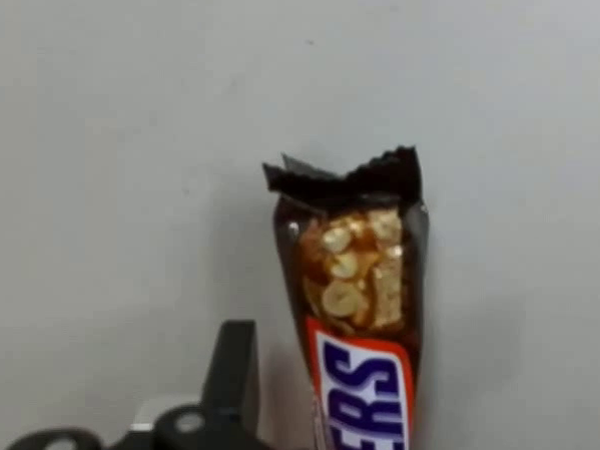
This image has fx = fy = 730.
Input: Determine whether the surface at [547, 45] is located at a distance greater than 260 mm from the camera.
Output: No
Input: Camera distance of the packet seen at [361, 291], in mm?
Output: Close to 150 mm.
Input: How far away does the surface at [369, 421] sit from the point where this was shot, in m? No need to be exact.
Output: About 0.15 m.
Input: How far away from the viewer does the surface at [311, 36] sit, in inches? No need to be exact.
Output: I'd say 6 in.
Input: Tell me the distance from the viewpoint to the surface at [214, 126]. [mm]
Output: Looks like 166 mm.
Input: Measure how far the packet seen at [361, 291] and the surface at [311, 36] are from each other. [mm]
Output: About 57 mm.
